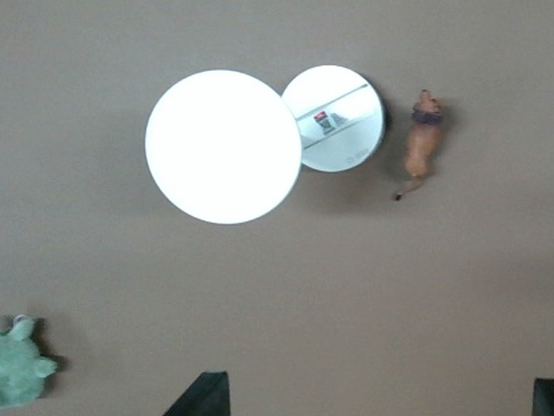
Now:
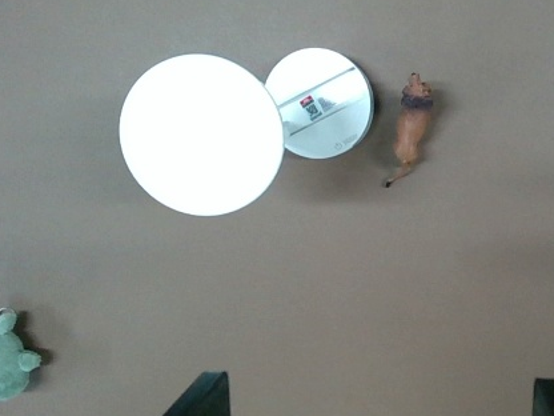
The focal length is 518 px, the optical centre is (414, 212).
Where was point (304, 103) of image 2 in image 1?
[318, 118]
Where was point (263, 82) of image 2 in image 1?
[281, 97]
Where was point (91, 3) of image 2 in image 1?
[116, 22]
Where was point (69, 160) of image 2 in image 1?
[90, 171]
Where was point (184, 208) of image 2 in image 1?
[205, 217]
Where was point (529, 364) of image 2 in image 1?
[535, 375]
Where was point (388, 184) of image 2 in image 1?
[398, 197]
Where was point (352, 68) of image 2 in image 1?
[364, 85]
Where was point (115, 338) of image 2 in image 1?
[129, 345]
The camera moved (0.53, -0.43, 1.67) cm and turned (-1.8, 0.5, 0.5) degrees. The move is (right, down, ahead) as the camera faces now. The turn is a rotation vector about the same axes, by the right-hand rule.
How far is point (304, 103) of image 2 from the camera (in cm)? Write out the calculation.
In image 1: (318, 118)
Lens distortion: small
Without the rotation = (318, 118) rotated by (1.8, -0.5, -0.5) degrees = (312, 102)
Parallax in x = 312 − 304 = 8 px, too small to triangulate
Depth by eye ≈ 56.6 cm
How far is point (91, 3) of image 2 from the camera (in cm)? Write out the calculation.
In image 1: (116, 22)
Lens distortion: small
Without the rotation = (116, 22) rotated by (1.8, -0.5, -0.5) degrees = (105, 5)
Parallax in x = 105 − 91 = 14 px
Pixels from centre = 105 − 414 = -309 px
Depth = (focal length × move right − pixels from centre × move ahead) / parallax = (518 × 0.53 − (-309) × 1.67) / 14 = (274.54 − (-516.03)) / 14 = 790.57 / 14 = 56.5 cm
